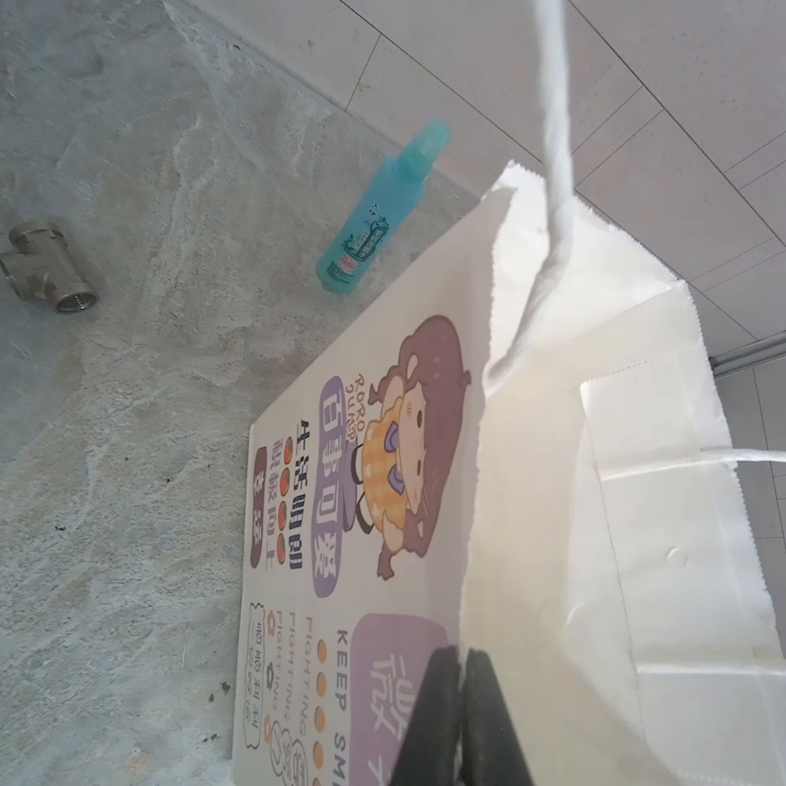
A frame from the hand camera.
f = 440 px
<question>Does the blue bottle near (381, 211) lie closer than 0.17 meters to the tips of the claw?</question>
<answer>No</answer>
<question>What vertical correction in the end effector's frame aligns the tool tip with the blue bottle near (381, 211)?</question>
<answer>0.068 meters up</answer>
